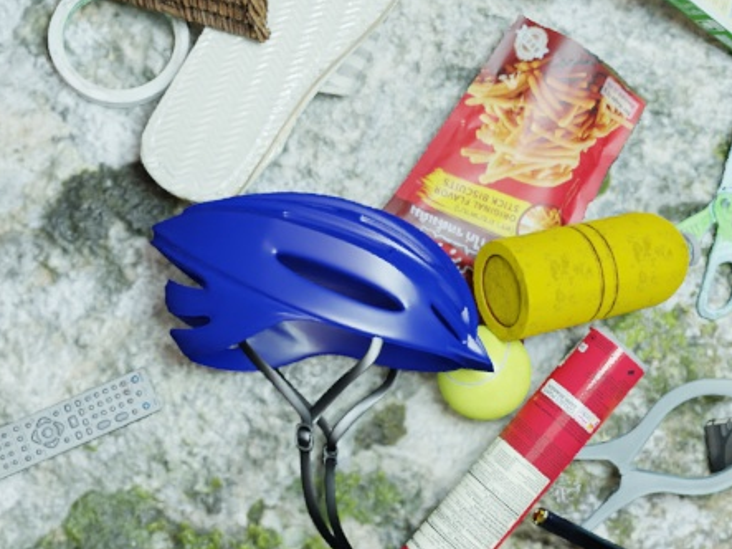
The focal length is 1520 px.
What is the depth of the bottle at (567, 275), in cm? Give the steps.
Edges: (473, 296), (690, 253)
Physical size ≈ 15.4 cm
Apparent size = √((690 − 473)² + (296 − 253)²) = 221 px
Depth = focal length × physical size ÷ apparent size = 1520 × 15.4 ÷ 221 = 105.9 cm
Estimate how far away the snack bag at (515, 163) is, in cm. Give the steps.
Edges: (601, 58), (456, 266)
Physical size ≈ 18.3 cm
Apparent size = √((601 − 456)² + (266 − 58)²) = 254 px
Depth = focal length × physical size ÷ apparent size = 1520 × 18.3 ÷ 254 = 109.5 cm
